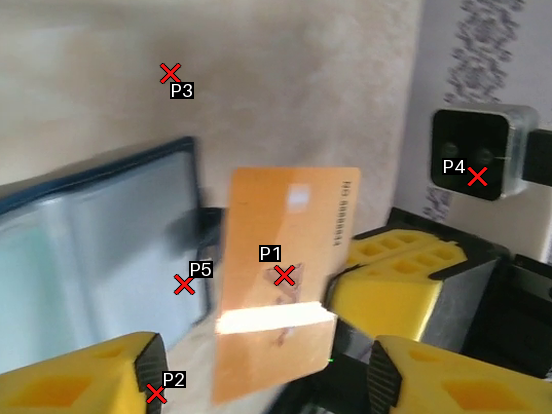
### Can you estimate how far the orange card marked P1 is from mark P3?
Approx. 10.2 cm

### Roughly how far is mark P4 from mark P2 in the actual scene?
Approx. 17.1 cm

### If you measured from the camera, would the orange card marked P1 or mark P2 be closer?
Mark P2

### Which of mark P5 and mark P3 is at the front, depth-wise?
Mark P3

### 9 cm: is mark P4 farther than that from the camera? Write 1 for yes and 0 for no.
1

